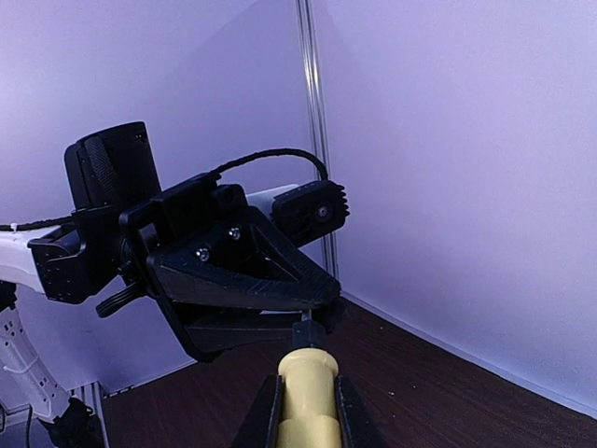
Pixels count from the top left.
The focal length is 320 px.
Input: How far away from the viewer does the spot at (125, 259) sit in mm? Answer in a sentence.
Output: The camera is 190mm from the spot at (125, 259).
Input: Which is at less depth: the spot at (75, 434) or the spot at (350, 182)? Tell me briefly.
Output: The spot at (75, 434).
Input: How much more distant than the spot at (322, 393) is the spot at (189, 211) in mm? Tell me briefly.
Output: 79mm more distance.
